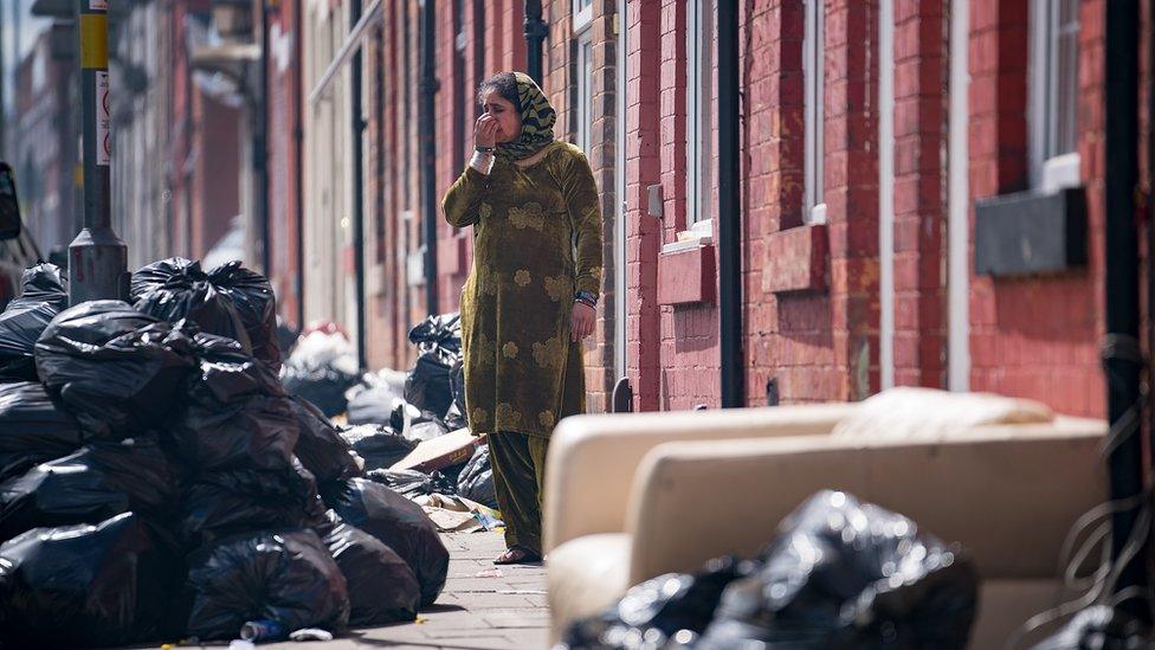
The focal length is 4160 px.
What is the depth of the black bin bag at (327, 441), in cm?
1535.2
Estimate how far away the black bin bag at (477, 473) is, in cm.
2259.4
